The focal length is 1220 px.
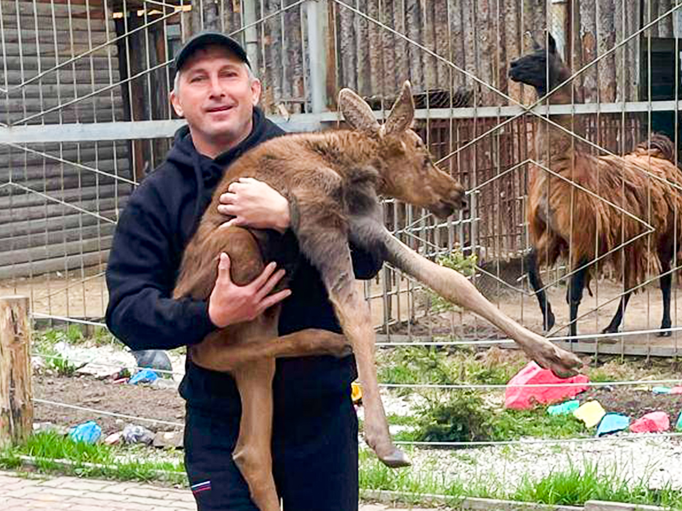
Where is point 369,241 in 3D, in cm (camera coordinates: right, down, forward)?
(8, -4, 344)

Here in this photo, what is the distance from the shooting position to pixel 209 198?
3.57m

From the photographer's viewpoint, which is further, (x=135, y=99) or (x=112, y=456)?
(x=135, y=99)

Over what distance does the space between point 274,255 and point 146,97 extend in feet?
41.1

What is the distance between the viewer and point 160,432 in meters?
7.91

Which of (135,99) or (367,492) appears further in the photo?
(135,99)

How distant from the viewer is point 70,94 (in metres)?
15.7

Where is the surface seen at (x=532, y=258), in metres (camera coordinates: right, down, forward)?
(1.59, 0.03, 10.12)

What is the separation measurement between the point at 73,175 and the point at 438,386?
1003 centimetres

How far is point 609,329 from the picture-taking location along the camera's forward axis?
9.95 meters

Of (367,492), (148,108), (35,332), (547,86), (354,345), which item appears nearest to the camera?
(354,345)

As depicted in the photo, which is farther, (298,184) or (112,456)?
(112,456)

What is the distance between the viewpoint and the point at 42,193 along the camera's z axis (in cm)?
1186

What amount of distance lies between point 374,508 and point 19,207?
9924 millimetres

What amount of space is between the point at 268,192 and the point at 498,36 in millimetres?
9126

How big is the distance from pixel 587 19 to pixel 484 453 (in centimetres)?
703

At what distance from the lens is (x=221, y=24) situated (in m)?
12.0

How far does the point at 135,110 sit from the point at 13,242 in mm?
2180

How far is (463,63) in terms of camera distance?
40.5ft

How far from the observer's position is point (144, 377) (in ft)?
30.6

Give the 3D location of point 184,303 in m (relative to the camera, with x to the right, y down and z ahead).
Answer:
(-0.43, 0.13, 3.37)

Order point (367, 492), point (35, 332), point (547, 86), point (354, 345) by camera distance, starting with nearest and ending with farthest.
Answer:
point (354, 345)
point (367, 492)
point (547, 86)
point (35, 332)

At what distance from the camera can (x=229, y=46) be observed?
3.49m
